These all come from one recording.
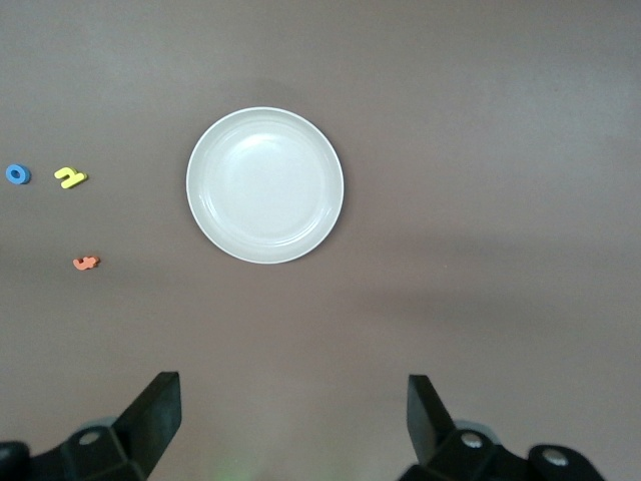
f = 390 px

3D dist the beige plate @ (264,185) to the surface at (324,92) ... 5.5in
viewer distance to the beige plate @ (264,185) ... 20.0in
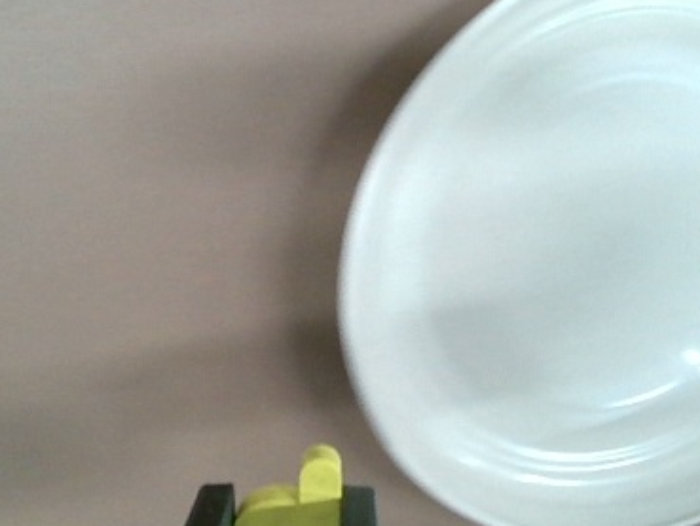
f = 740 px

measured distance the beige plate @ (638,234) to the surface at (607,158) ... 1.2in
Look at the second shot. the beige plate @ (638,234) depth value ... 9.7in
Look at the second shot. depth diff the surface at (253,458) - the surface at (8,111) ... 1.9in
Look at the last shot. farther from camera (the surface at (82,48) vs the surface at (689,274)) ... the surface at (689,274)
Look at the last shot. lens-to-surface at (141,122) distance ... 8.4in
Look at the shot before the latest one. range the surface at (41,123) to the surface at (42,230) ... 5.6in
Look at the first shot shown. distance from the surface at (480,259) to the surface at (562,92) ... 9.3in
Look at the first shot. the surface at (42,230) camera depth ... 20.7in
